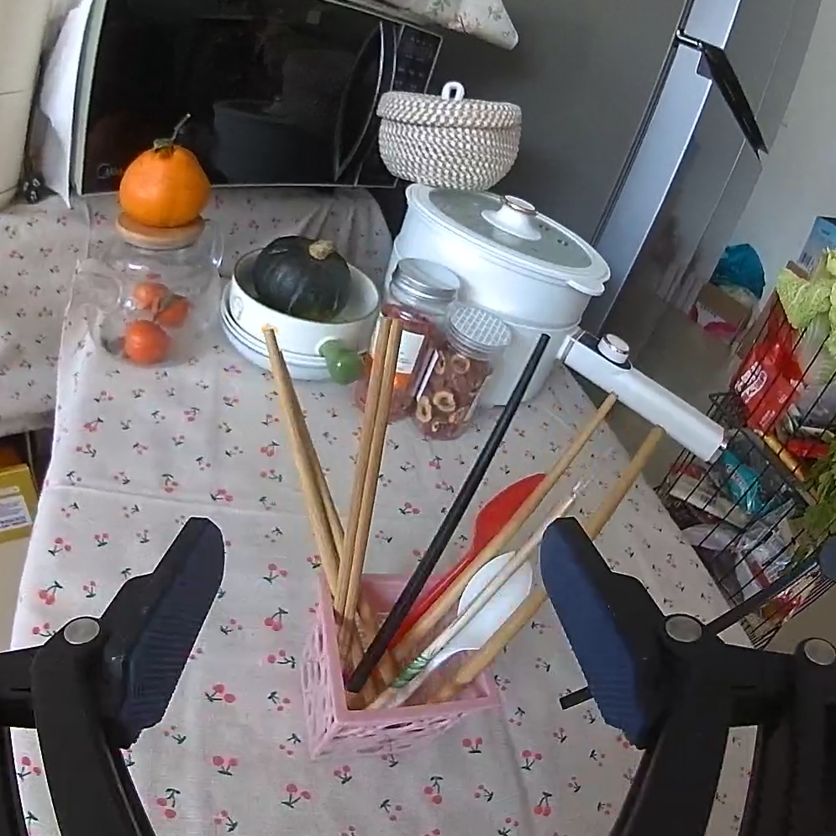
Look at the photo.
Compare the squash @ [300, 276] with the pink utensil holder @ [393, 734]: which one is closer to the camera?

The pink utensil holder.

dist the pink utensil holder @ [393, 734] to the microwave @ [272, 67]?

0.618 meters.

The squash @ [300, 276] less wide than 0.07 meters?

No.

